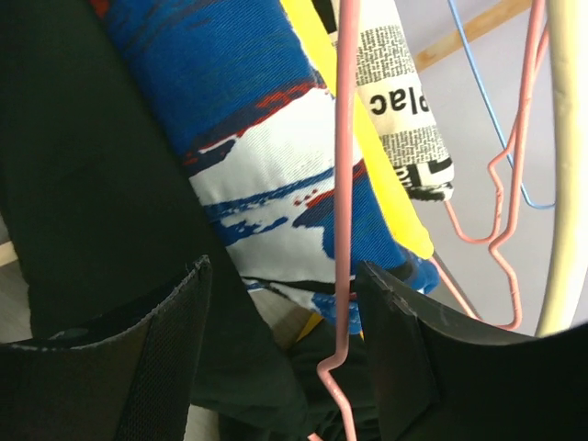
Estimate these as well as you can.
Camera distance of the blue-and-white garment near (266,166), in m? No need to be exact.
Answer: 0.16 m
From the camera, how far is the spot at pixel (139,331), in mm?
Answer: 78 mm
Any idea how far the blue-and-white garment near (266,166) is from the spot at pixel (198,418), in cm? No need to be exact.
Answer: 43 cm
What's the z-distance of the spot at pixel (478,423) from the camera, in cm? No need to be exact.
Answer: 6 cm
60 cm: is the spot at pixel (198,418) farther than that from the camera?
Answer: No
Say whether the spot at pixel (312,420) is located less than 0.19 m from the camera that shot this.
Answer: No
